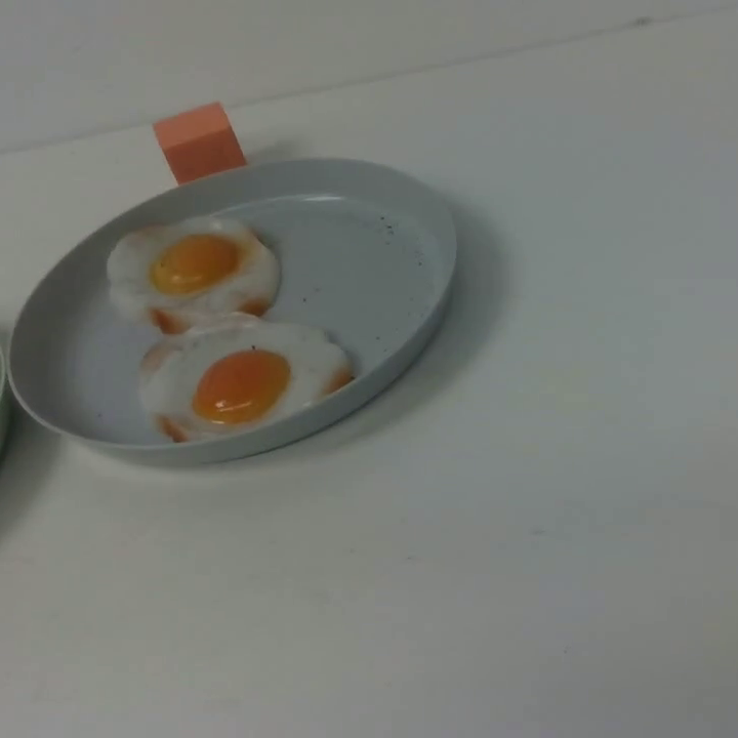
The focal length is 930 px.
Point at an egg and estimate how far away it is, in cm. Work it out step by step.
Location: (193, 268)
Edge pixels: (109, 290), (275, 257)
Apparent size = sqrt((275 - 109)^2 + (290 - 257)^2) = 169 px
True size: about 7.4 cm
Depth = focal length * true size / apparent size = 930 * 7.4 / 169 = 40.7 cm
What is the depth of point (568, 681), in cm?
25.9
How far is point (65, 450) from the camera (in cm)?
35.7
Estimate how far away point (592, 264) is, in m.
0.390
